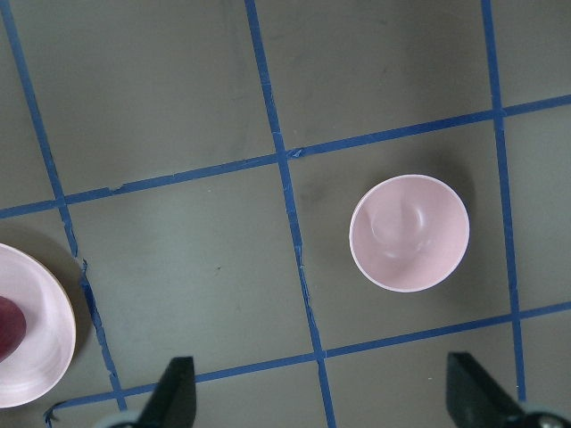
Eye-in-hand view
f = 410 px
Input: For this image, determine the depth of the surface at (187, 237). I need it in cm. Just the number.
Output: 45.8
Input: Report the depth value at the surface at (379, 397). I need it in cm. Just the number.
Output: 50.3
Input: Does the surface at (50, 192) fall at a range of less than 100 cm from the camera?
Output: yes
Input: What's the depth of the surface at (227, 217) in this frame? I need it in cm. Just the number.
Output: 45.5
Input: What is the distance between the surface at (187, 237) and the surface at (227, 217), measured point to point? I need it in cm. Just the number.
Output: 5.0
